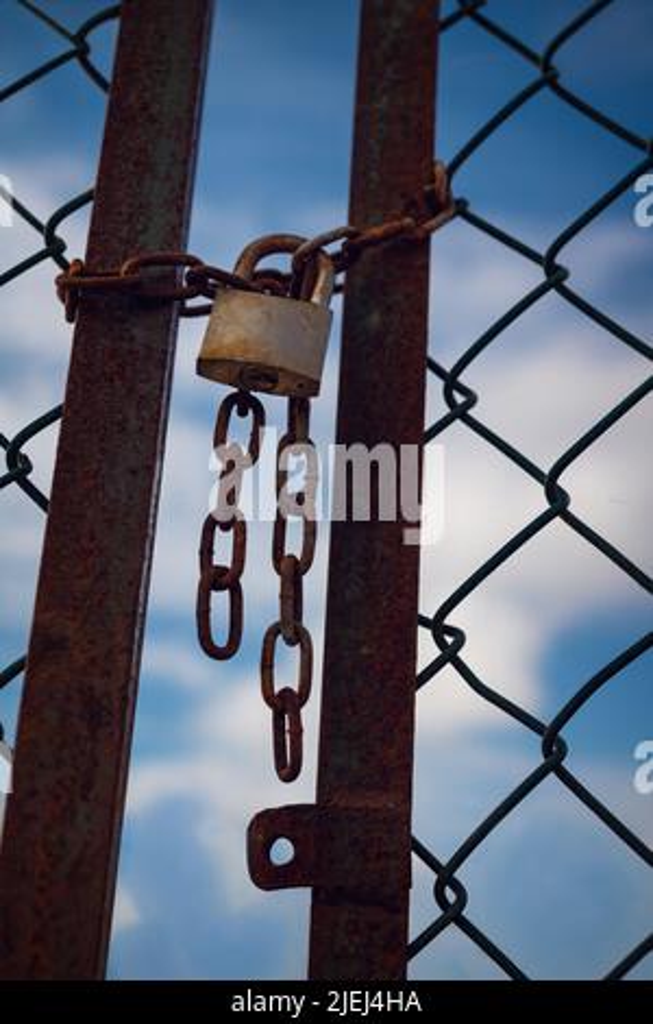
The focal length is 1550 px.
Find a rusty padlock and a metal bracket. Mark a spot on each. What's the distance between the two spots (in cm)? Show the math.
Rusty padlock: at (270, 327), depth ~ 53.3 cm
Metal bracket: at (331, 850), depth ~ 51.8 cm
Offset across the image ~ 17.8 cm
Depth offset = 53.3 - 51.8 = 1.5 cm
Distance = sqrt(offset across the image**2 + depth offset**2) = sqrt(17.8**2 + 1.5**2) = 17.9 cm
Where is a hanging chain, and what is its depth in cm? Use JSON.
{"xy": [236, 458], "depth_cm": 52.1}
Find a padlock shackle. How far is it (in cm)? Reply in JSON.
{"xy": [290, 247], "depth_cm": 56.2}
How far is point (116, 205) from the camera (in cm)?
56.8
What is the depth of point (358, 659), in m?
0.533
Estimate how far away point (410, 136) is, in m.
0.590
